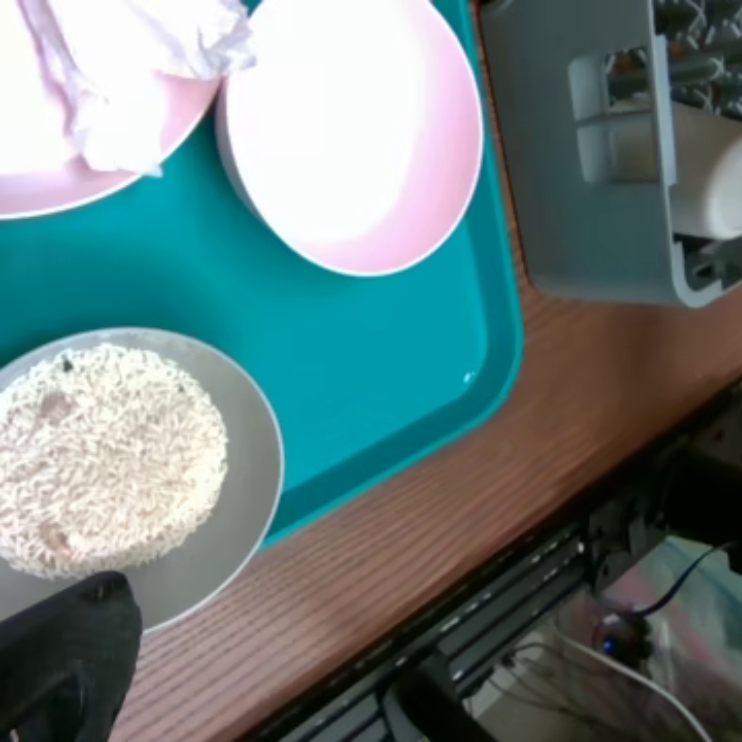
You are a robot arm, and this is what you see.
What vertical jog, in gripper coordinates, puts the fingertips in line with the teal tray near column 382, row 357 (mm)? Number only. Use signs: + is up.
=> -77
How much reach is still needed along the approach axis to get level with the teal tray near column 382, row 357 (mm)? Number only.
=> 251
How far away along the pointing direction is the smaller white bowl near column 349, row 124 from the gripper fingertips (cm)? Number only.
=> 25.7
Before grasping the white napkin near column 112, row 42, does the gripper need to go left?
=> Yes
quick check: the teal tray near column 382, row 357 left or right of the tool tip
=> left
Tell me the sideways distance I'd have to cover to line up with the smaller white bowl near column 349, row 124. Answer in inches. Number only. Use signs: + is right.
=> -2.0
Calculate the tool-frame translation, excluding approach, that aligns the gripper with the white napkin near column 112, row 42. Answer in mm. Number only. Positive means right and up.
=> -118, 74
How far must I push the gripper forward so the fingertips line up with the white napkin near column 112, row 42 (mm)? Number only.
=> 182
